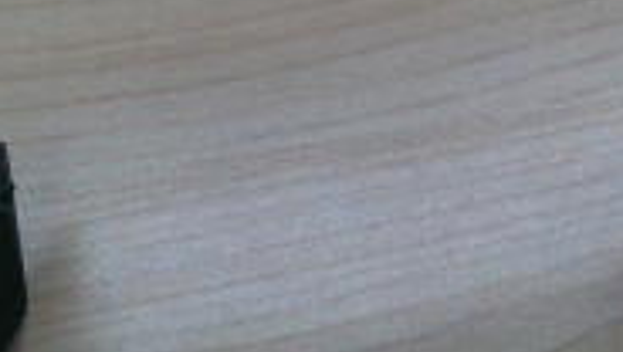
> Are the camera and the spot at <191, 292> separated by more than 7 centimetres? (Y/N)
Y
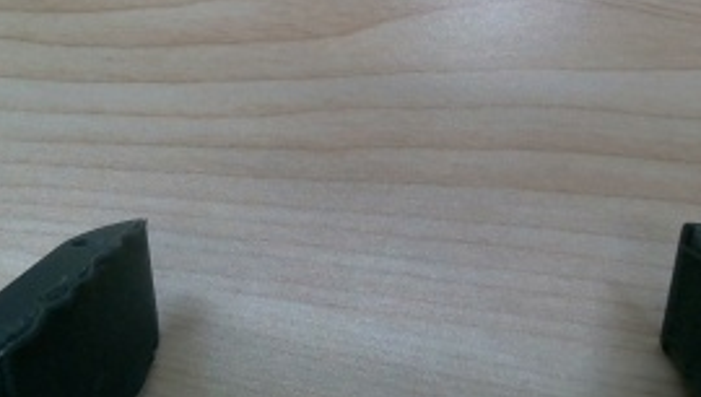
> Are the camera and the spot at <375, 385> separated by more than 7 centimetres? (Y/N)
Y
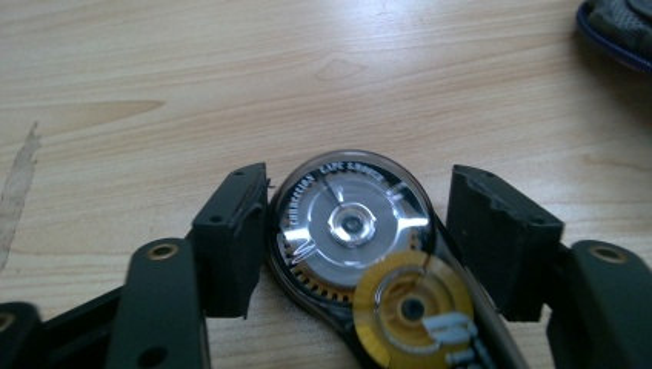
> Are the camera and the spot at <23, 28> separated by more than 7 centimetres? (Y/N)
Y
